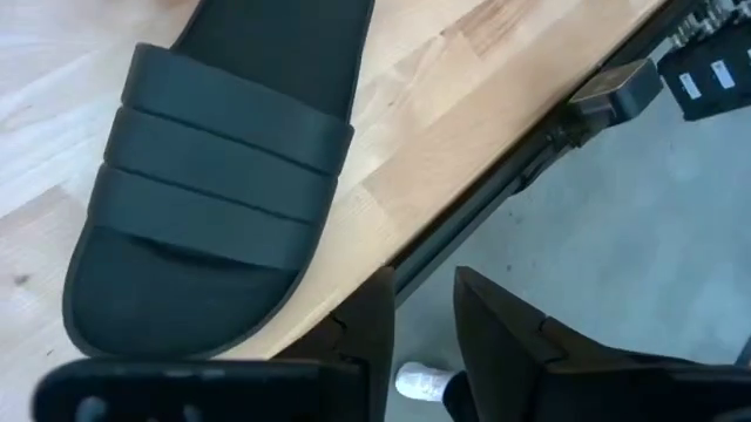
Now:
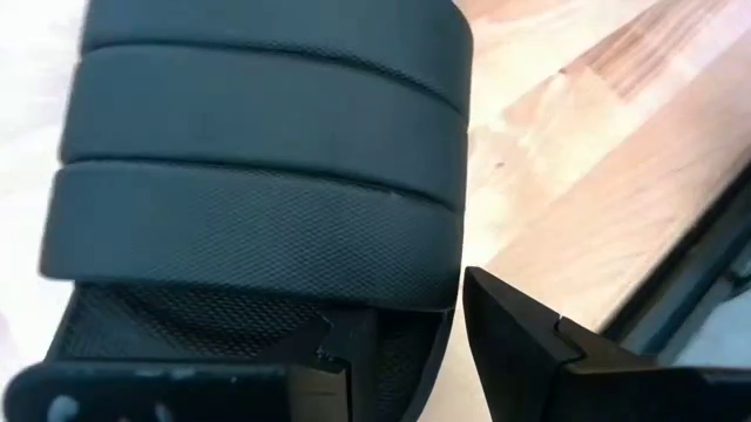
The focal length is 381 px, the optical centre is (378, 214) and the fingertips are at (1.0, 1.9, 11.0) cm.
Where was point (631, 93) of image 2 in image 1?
[486, 53]
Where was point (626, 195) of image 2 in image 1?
[469, 126]
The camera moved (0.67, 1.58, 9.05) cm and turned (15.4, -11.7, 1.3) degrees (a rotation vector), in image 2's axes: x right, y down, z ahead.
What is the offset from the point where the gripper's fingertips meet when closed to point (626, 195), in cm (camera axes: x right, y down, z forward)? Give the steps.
In image 1: (469, 126)
Lens distortion: small
With the camera's turn undone = (469, 126) rotated by (-15.4, 11.7, -1.3) degrees = (552, 225)
Parallax in x = 552 − 626 = -74 px
Pixels from centre = 552 − 378 = 174 px
Depth = (focal length × move right − pixels from centre × move ahead) / parallax = (381 × 0.67 − 174 × 9.05) / (-74) = (255.27 − 1574.7) / (-74) = -1319.43 / (-74) = 17.8 cm
Right of the camera = (x − centre x) × depth / focal length = (626 − 378) × 17.8 / 381 = 11.6 cm
Down from the camera = (y − centre y) × depth / focal length = (195 − 214) × 17.8 / 381 = -0.9 cm
Offset = (right, down, depth) − fingertips = (11.6, -0.9, 17.8) − (1.0, 1.9, 11.0) = (10.6, -2.8, 6.8) cm
Would closing now pinch that exact spot? no
